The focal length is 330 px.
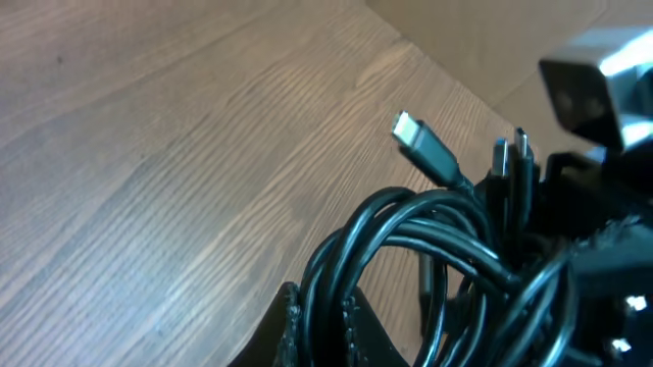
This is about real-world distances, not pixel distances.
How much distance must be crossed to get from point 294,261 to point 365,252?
12.59 inches

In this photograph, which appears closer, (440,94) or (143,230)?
(143,230)

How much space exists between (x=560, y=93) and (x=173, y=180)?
371 mm

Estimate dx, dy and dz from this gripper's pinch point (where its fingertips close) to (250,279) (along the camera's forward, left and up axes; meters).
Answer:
(0.274, 0.085, -0.073)

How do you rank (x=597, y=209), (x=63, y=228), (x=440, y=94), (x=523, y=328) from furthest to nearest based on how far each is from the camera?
(x=440, y=94)
(x=63, y=228)
(x=597, y=209)
(x=523, y=328)

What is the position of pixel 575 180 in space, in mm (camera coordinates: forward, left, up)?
(154, -117, 1)

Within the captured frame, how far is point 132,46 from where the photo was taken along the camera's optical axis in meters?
0.445

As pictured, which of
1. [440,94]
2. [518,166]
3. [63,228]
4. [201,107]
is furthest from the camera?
[440,94]

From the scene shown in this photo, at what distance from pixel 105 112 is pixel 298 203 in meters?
0.254

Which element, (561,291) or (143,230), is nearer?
(561,291)

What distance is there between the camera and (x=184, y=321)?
325 mm

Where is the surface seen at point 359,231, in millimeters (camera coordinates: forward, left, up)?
(97, -9, -14)

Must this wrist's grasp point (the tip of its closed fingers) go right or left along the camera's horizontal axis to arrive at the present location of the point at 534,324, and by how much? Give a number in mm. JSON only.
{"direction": "right", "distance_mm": 70}

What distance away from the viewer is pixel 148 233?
0.347 m

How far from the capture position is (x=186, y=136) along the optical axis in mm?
417

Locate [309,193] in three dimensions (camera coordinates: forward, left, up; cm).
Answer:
(45.5, 2.4, -1.3)

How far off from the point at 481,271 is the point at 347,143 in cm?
42.6

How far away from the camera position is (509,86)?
723mm

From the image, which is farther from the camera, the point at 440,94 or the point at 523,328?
the point at 440,94

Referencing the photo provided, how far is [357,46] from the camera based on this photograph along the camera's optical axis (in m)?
0.663

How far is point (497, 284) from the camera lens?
115mm

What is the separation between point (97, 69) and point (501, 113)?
78.3 cm

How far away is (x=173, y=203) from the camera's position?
1.222ft

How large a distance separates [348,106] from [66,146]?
39.4cm

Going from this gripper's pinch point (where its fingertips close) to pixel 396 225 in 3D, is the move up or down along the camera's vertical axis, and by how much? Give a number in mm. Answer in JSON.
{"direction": "up", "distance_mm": 21}

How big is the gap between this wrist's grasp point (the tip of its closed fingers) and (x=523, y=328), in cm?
7.1

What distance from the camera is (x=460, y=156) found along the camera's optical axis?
640mm
